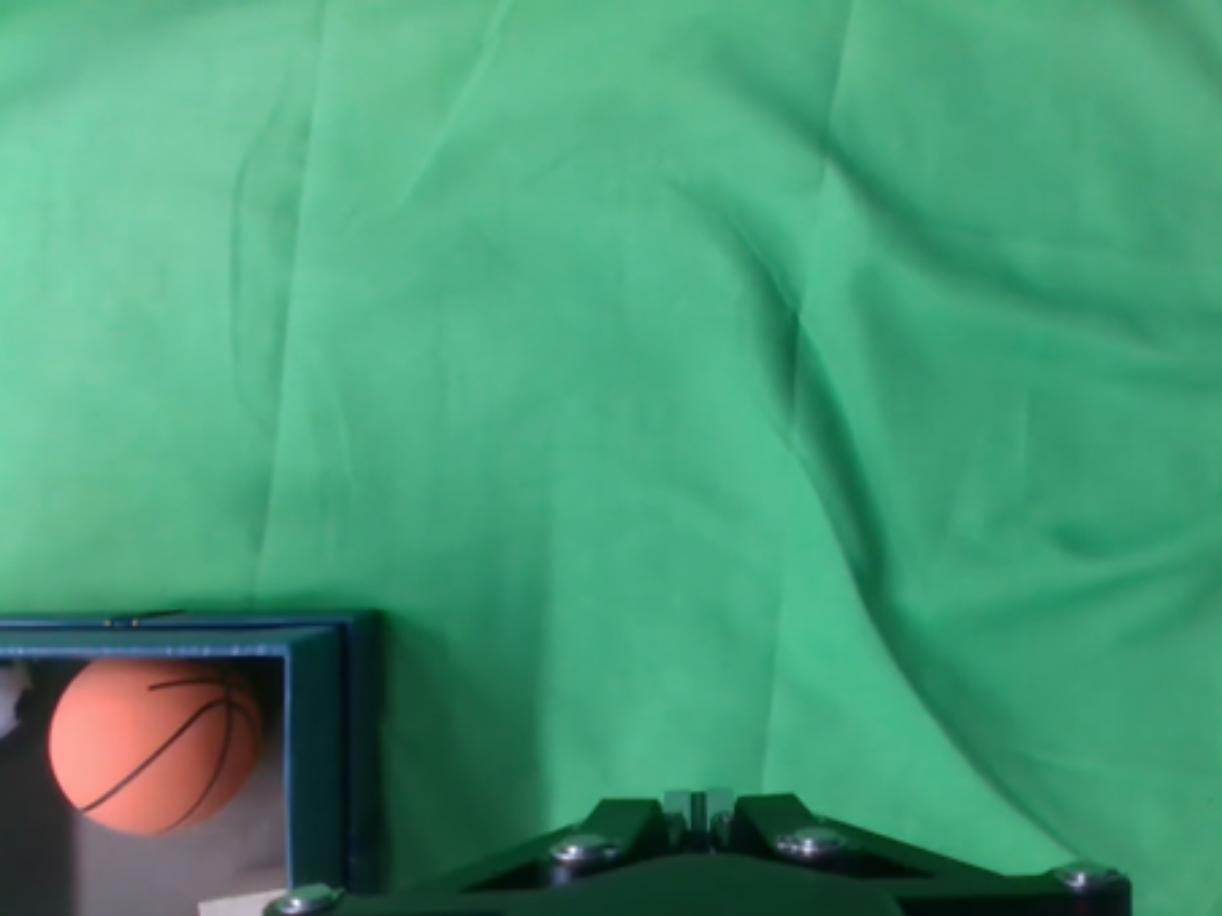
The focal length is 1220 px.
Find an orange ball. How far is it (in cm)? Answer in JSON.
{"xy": [155, 727], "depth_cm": 35.6}
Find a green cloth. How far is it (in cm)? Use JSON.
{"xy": [895, 383], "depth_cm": 42.5}
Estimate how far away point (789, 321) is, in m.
0.42
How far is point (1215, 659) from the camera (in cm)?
42.5
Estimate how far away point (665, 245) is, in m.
0.43
